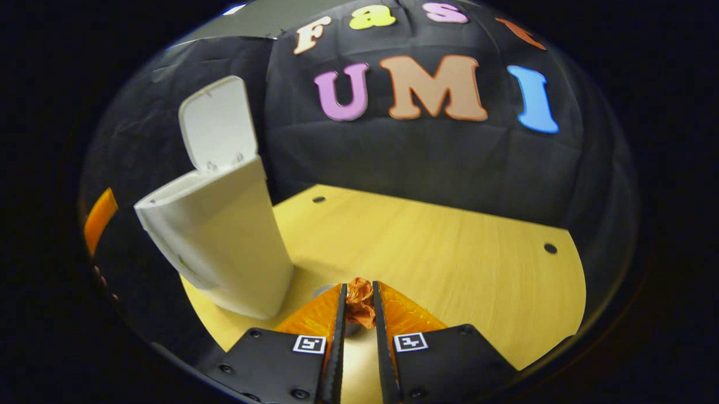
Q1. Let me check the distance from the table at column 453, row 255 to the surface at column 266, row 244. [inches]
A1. approximately 14.6 in

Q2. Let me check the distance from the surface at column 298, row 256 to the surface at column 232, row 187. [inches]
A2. approximately 10.8 in

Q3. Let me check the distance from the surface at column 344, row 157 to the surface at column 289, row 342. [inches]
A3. approximately 32.3 in

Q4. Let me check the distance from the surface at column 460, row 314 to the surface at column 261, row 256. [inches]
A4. approximately 13.2 in

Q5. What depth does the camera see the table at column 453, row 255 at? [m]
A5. approximately 0.369 m

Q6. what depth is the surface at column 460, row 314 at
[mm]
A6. approximately 226 mm

